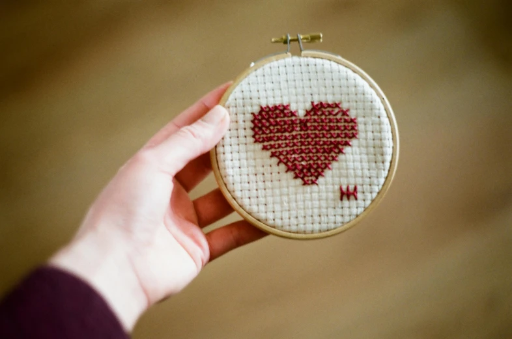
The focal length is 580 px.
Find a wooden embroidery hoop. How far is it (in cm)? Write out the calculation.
Pixel: (391, 165)
Edges: (282, 235), (337, 56)
Span in pixels = √((337 − 282)² + (235 − 56)²) = 187 px
Physical span ≈ 10.2 cm
Distance from the camera = focal length × physical span / span in pixels = 580 × 10.2 / 187 = 31.6 cm
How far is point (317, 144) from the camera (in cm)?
31.4
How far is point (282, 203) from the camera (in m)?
0.314
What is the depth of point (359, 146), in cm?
31.3
